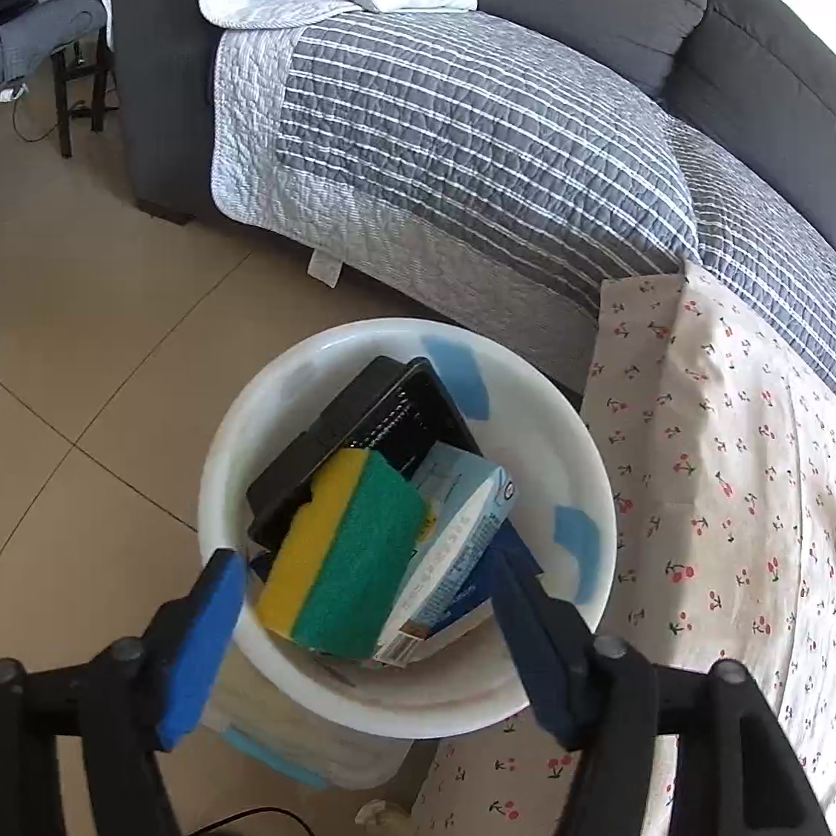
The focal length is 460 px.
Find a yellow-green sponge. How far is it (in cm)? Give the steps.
Position in the image: (346, 550)
Edge pixels: (307, 647), (383, 458)
Span in the image = sqrt((383 - 307)^2 + (647 - 458)^2) = 204 px
True span: about 8.5 cm
Distance = focal length * true span / span in the image = 460 * 8.5 / 204 = 19.2 cm
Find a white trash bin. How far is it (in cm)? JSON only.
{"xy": [524, 426], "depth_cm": 23.7}
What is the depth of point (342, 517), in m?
0.182
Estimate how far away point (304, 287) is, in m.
0.635
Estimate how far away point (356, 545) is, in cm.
18.5
